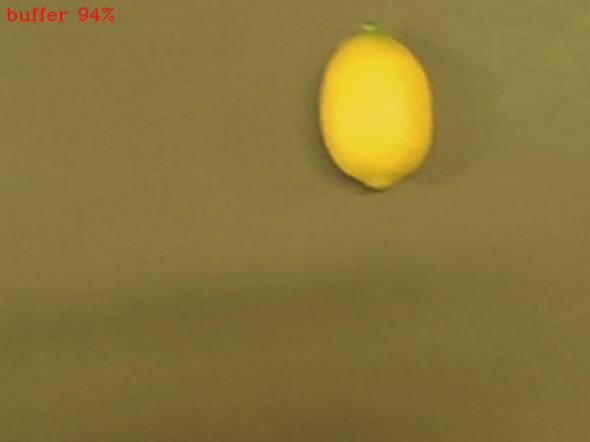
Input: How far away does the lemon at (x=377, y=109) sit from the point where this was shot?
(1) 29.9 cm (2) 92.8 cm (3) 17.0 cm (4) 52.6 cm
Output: (4) 52.6 cm
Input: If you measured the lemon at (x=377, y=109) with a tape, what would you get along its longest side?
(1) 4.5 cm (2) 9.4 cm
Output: (2) 9.4 cm
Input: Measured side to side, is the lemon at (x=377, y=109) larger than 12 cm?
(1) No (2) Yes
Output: (1) No
